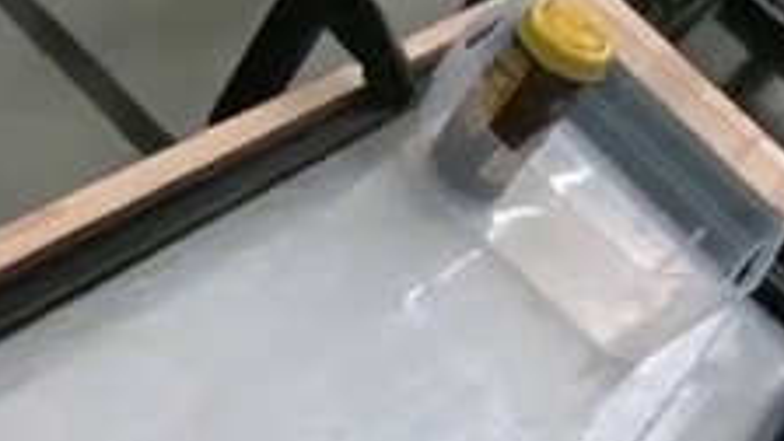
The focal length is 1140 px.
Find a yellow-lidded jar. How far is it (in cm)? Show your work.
Position in the image: (554, 57)
Edge pixels: (457, 187), (591, 8)
Size in the image = sqrt((591 - 457)^2 + (187 - 8)^2) = 224 px
Real size: about 11.4 cm
Distance from the camera = focal length * real size / size in the image = 1140 * 11.4 / 224 = 58.0 cm
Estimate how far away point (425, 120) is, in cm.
61.0
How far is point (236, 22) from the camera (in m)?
2.045
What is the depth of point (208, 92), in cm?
190.2
